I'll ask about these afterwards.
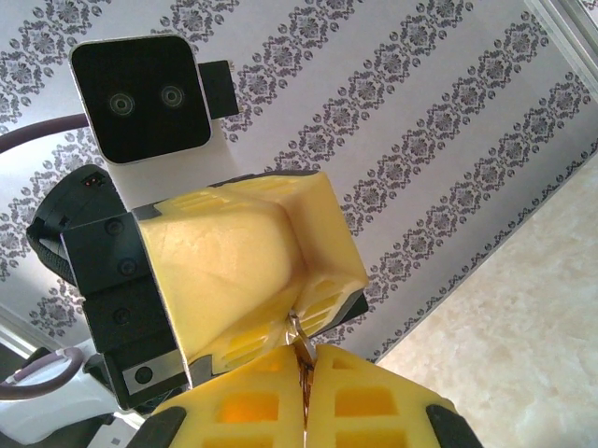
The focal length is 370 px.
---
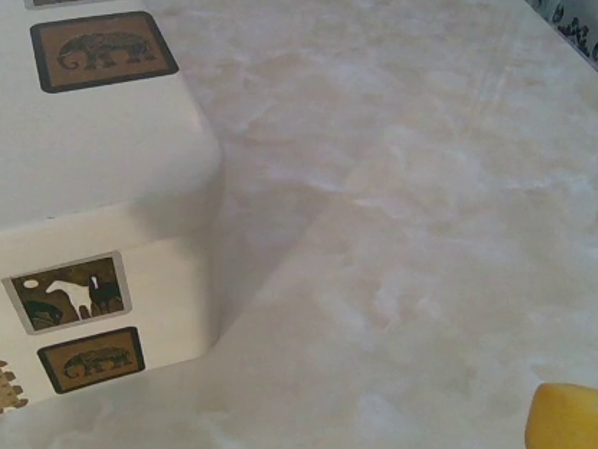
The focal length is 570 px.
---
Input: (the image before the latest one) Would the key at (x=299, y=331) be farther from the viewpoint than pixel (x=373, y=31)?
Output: nope
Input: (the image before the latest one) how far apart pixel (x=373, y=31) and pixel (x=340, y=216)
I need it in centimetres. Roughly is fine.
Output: It's about 60 centimetres.
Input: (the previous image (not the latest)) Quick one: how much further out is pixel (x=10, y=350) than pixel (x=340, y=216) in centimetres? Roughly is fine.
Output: About 53 centimetres.
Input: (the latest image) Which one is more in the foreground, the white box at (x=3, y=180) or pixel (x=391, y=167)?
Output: I'd say the white box at (x=3, y=180).
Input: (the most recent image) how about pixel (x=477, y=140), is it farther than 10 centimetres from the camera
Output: yep
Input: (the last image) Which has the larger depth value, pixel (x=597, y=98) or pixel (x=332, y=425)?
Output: Pixel (x=597, y=98) is further.
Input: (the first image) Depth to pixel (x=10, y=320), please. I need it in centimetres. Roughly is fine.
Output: Roughly 62 centimetres.
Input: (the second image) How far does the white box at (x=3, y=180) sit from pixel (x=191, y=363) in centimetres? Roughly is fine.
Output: Roughly 9 centimetres.
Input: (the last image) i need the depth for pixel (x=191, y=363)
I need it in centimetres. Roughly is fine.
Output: Approximately 19 centimetres.
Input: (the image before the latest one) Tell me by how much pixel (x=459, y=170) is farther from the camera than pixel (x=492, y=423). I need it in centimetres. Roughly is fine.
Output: Estimated 24 centimetres.
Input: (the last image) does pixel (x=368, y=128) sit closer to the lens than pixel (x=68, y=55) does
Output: nope
